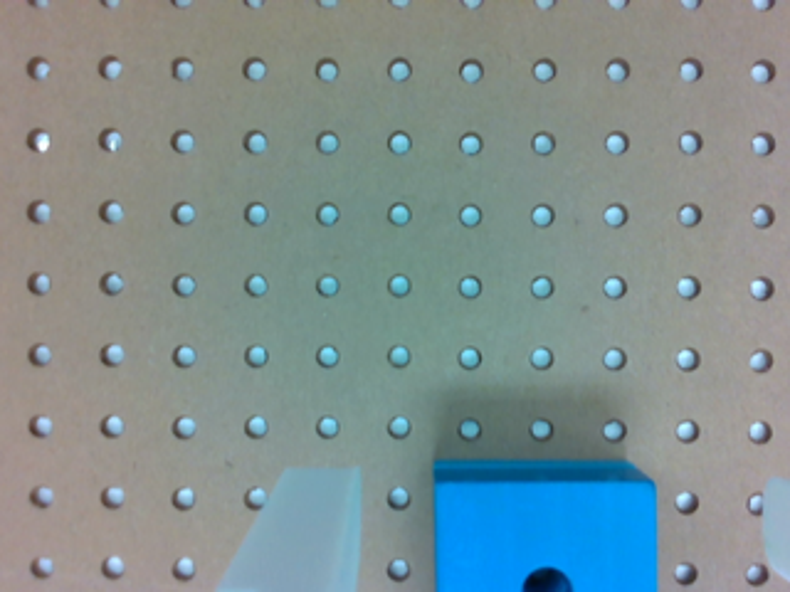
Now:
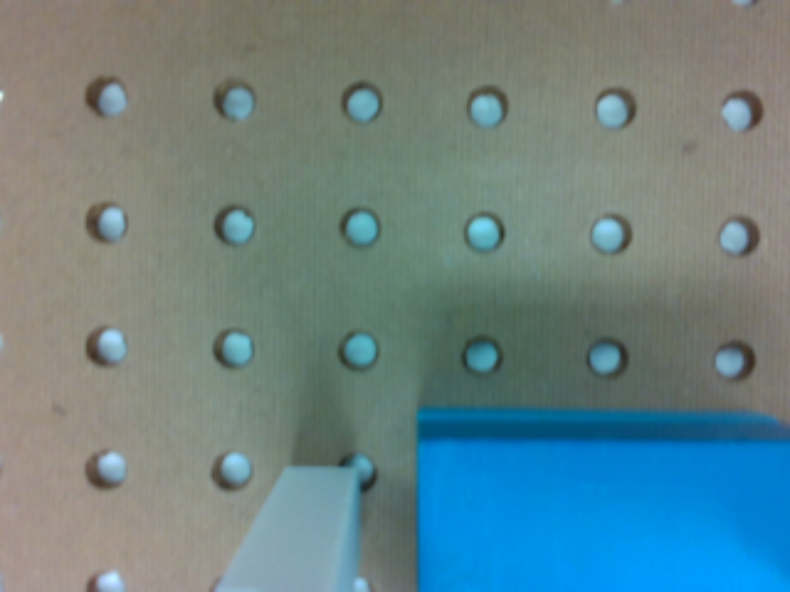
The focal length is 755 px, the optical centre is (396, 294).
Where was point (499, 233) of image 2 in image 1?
[478, 358]
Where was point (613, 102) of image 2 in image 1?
[541, 282]
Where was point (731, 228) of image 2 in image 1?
[611, 353]
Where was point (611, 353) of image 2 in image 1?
[544, 427]
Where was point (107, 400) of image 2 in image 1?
[255, 458]
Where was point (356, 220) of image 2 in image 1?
[396, 351]
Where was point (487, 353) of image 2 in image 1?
[473, 427]
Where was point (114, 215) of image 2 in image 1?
[259, 351]
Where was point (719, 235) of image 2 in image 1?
[604, 358]
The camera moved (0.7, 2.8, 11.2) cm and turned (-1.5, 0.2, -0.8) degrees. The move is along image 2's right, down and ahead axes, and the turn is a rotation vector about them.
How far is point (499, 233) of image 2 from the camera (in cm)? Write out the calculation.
Same point in image 1: (478, 358)
Lens distortion: small
Corrected for the turn = (478, 358) rotated by (1.5, -0.2, 0.8) degrees = (474, 339)
Parallax in y = 339 - 233 = 106 px
Pixels from centre = 339 - 294 = 45 px
Depth = (focal length * move down - pixels from centre * move ahead) / parallax = (755 * 2.8 - 45 * 11.2) / 106 = (2114 - 504) / 106 = 1610 / 106 = 15.2 cm
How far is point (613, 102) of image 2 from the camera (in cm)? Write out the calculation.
Same point in image 1: (541, 282)
Lens distortion: small
Corrected for the turn = (541, 282) rotated by (1.5, -0.2, 0.8) degrees = (539, 264)
Parallax in y = 264 - 102 = 162 px
Pixels from centre = 264 - 294 = -30 px
Depth = (focal length * move down - pixels from centre * move ahead) / parallax = (755 * 2.8 - (-30) * 11.2) / 162 = (2114 - (-336)) / 162 = 2450 / 162 = 15.1 cm
